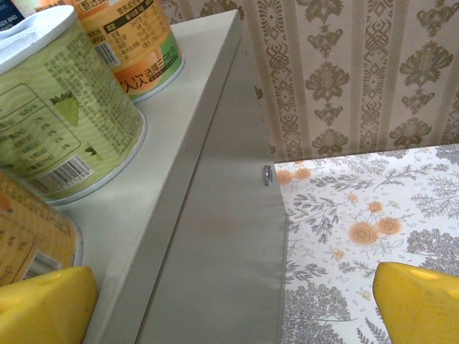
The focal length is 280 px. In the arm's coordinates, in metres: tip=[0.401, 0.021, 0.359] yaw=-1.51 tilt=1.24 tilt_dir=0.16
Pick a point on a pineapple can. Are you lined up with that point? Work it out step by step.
Pineapple can: pixel (72, 129)
Going straight down, the gripper lands: below the image
Offset right in the image ≈ -0.059 m
Offset up in the image ≈ 0.056 m
Image right, in the arm's axes = (cos(yaw), sin(yaw)) = (cos(-1.51), sin(-1.51)) = (0.061, -0.998)
Image up, in the arm's axes = (-sin(yaw), cos(yaw)) = (0.998, 0.061)
Move = offset right × image right + offset up × image up = -0.059 × (0.061, -0.998) + 0.056 × (0.998, 0.061) = (0.052, 0.062) m
New position = tip + move = (0.401, 0.021) + (0.052, 0.062) = (0.453, 0.083) m
Distance to move = √(0.052² + 0.062²) = 0.081 m
Lined up (within 0.02 m)? 0.081 ≥ 0.02, so no
